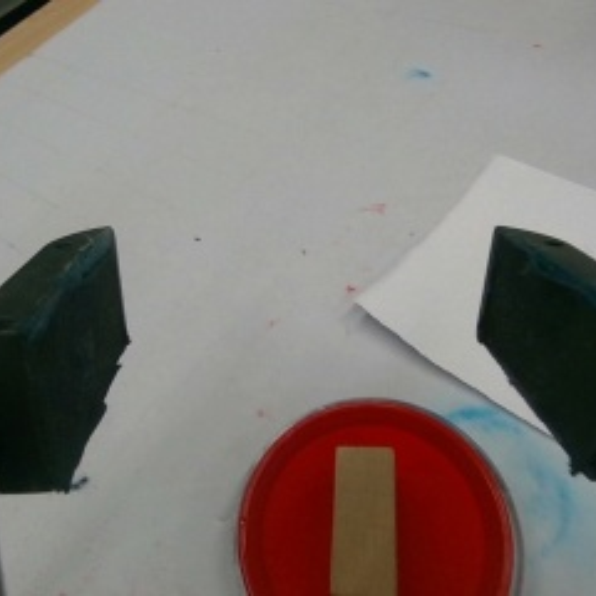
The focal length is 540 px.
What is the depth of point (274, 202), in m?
0.246
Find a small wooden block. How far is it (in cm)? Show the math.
Position in the image: (366, 465)
Endpoints: (334, 521), (393, 521)
Apparent span = 393 − 334 = 59 px
Physical span ≈ 1.4 cm
Depth = focal length × physical span ÷ apparent span = 540 × 1.4 ÷ 59 = 12.8 cm
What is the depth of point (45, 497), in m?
0.188
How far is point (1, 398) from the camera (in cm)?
7.6
